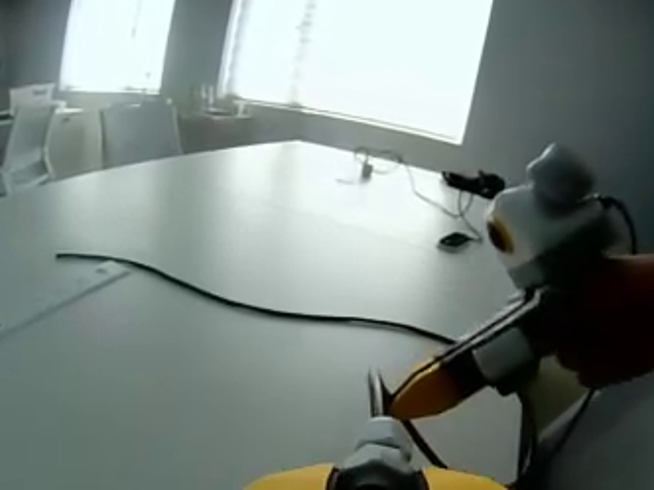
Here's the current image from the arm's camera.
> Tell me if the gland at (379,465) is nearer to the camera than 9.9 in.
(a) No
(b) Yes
b
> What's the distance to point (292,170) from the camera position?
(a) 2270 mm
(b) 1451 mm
b
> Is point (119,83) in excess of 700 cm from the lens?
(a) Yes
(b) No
b
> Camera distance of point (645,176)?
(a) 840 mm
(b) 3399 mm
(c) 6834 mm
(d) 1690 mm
d
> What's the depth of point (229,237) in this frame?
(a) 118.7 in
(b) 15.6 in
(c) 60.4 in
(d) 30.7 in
d
